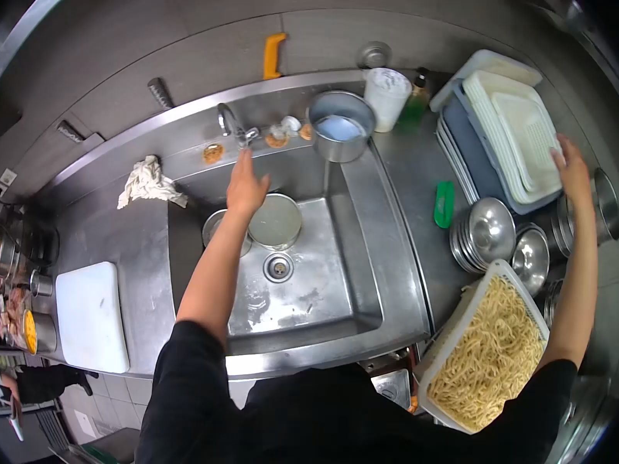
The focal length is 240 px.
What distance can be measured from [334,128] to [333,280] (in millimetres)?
562

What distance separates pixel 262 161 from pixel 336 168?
28.1cm

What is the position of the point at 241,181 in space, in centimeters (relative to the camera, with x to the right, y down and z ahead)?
(-14.1, -10.6, 47.0)

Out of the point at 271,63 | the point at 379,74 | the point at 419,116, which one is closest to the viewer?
the point at 271,63

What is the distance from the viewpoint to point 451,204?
21.15 inches

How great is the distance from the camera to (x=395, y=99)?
21.17 inches

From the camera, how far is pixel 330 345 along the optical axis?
0.506m

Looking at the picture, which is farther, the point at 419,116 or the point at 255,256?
the point at 255,256

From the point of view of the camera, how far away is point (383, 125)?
1.900 feet

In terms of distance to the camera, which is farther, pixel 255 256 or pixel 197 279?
pixel 255 256

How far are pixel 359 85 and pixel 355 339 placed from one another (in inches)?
26.32

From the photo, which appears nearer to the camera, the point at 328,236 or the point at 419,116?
the point at 419,116

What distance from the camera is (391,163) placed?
617mm

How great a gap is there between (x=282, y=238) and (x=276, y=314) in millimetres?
302

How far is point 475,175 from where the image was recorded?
50.4 cm

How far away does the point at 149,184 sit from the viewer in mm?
611

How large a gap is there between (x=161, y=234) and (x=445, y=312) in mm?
804

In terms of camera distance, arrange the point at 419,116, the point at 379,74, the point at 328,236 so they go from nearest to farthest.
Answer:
the point at 379,74, the point at 419,116, the point at 328,236

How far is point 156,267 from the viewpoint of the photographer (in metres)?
0.563

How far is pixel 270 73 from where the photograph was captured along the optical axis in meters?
0.499

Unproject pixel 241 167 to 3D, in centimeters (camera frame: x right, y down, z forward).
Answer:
(-14.5, -14.1, 48.7)

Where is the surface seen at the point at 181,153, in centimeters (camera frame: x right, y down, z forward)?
(-43.2, -27.2, 69.5)

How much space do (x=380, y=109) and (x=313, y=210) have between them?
0.554 meters
